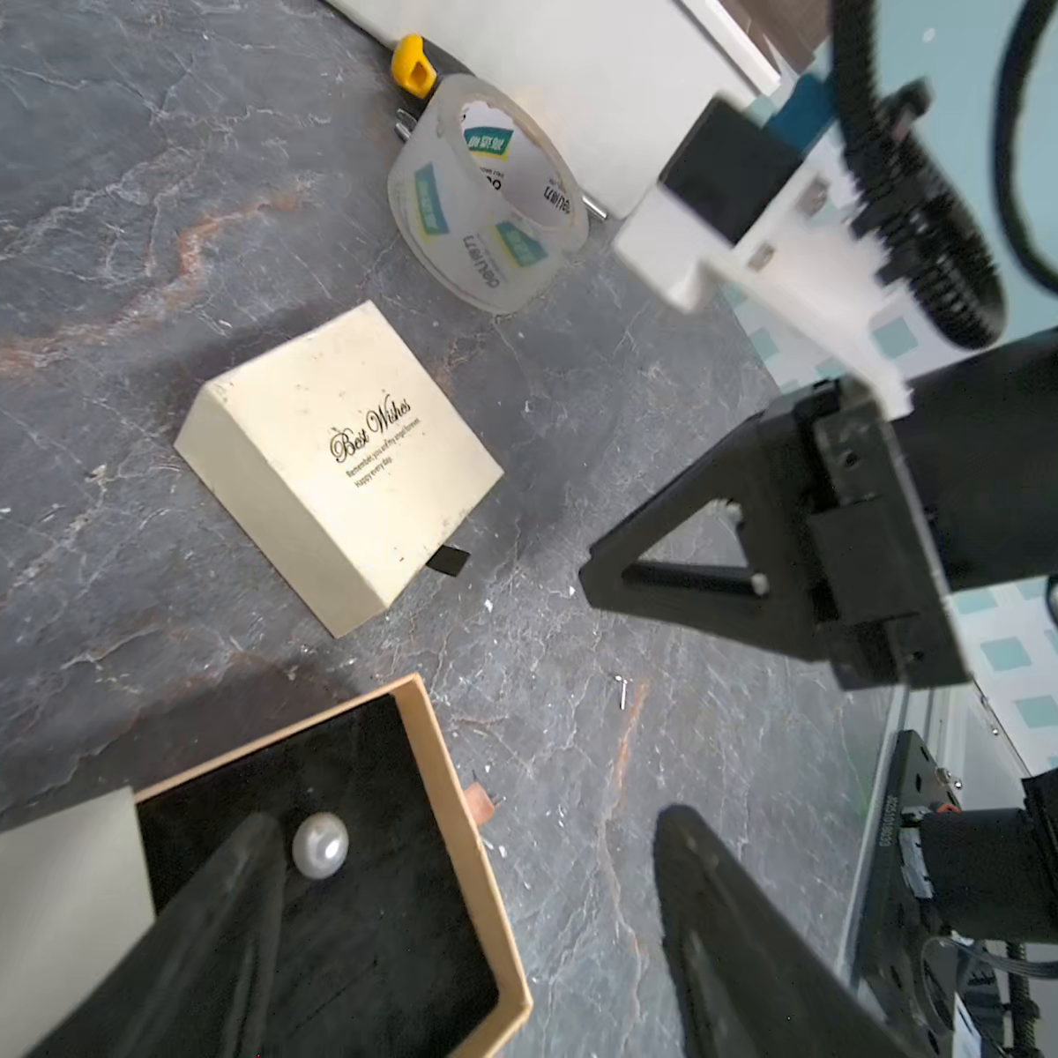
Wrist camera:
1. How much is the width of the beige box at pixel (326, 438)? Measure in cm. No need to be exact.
8 centimeters
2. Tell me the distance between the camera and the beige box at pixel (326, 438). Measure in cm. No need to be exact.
18 centimeters
